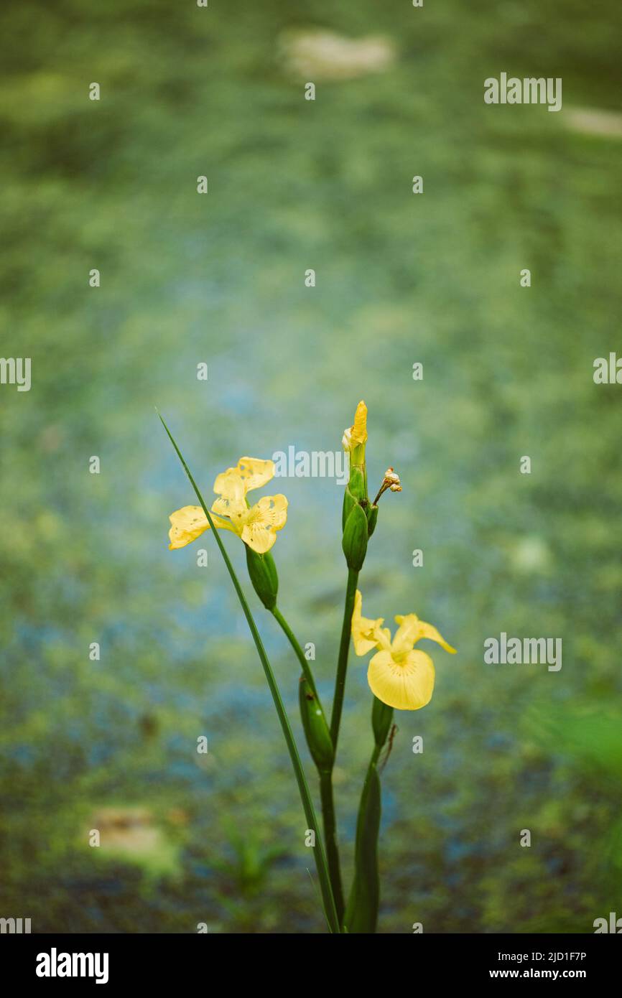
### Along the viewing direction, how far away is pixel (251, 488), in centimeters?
88

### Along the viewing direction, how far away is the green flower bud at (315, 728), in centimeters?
85

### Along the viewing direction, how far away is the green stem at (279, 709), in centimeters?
82

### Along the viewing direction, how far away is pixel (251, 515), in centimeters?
86

